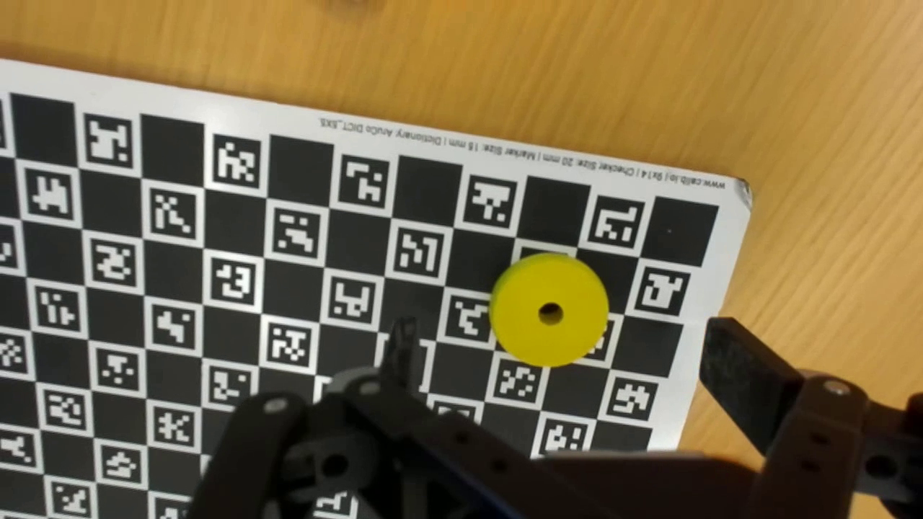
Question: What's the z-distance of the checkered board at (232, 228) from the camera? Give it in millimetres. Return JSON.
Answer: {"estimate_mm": 170}

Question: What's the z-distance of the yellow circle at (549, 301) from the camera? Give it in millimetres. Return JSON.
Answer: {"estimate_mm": 162}

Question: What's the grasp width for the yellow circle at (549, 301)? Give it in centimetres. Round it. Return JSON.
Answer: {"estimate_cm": 4}

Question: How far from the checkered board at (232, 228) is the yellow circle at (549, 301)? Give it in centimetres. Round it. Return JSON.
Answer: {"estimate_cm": 10}

